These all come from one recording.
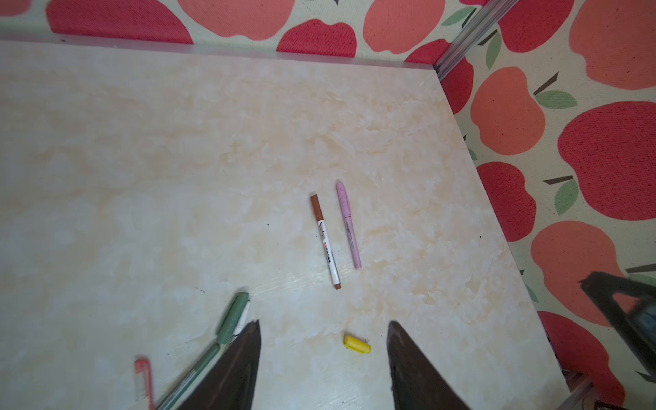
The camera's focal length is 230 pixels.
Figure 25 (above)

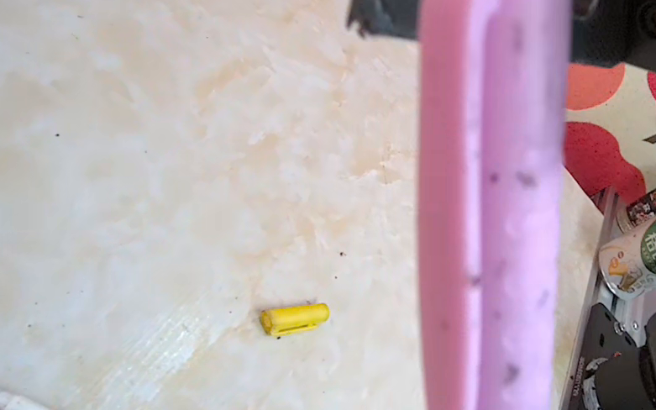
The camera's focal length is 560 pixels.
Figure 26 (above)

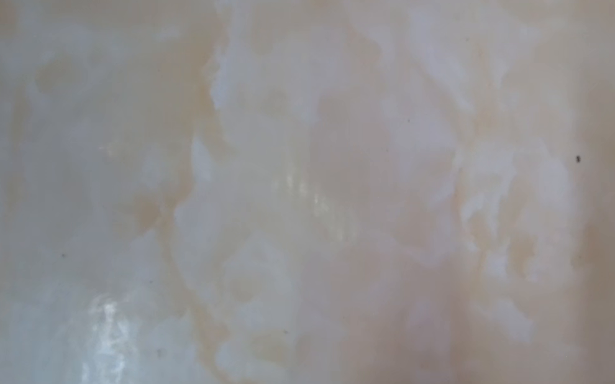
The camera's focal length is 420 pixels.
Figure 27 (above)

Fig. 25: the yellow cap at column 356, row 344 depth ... 32.4 cm
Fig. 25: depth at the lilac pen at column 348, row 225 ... 37.6 cm
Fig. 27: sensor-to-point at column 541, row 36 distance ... 10.7 cm
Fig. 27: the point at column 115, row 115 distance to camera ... 11.9 cm
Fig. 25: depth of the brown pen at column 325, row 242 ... 35.7 cm
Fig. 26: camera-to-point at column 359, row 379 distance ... 37.3 cm
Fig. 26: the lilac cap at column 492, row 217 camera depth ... 5.1 cm
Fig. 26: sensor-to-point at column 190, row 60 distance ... 41.8 cm
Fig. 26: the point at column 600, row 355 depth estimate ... 50.1 cm
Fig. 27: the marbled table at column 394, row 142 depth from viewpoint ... 10.8 cm
